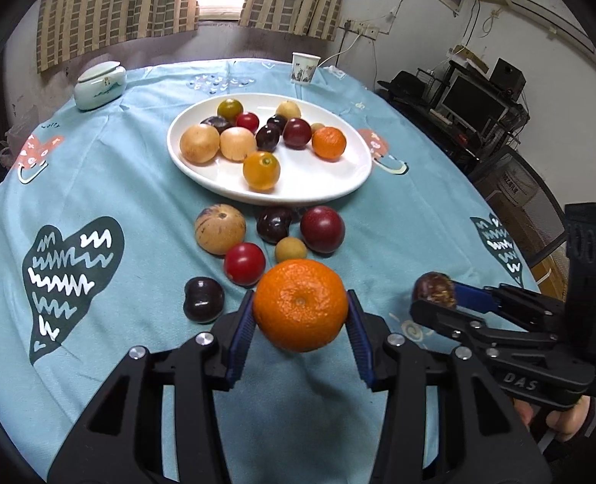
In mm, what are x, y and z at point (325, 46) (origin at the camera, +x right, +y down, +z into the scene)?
(144, -1037, 921)

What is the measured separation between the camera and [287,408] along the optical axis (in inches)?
5.08

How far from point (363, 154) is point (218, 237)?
0.714 feet

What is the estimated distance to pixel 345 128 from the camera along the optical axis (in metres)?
0.321

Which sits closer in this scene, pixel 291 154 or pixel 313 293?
pixel 313 293

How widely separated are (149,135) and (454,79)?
1.733 m

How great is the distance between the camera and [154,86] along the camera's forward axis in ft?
1.237

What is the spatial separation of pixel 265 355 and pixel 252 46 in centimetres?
126.5

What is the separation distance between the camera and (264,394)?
132mm

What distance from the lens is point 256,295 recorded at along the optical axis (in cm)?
10.6

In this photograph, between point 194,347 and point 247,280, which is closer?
point 194,347

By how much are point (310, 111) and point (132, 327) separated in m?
0.373

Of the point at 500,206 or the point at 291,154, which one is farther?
the point at 500,206

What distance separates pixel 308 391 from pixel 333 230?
12.8 cm

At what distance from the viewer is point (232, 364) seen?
0.072 metres

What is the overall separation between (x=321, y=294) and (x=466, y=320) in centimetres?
9.8

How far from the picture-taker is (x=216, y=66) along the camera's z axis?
0.486m

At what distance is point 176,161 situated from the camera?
19.3 centimetres

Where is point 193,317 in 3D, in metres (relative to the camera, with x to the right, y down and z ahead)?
(-0.071, 0.052, 0.143)

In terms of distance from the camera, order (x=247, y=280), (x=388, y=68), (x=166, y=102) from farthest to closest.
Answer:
1. (x=388, y=68)
2. (x=166, y=102)
3. (x=247, y=280)

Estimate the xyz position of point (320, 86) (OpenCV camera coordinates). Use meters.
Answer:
(0.060, -0.414, 0.524)

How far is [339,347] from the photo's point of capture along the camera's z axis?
16.4 centimetres

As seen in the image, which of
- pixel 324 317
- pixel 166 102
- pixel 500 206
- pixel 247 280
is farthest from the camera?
pixel 500 206
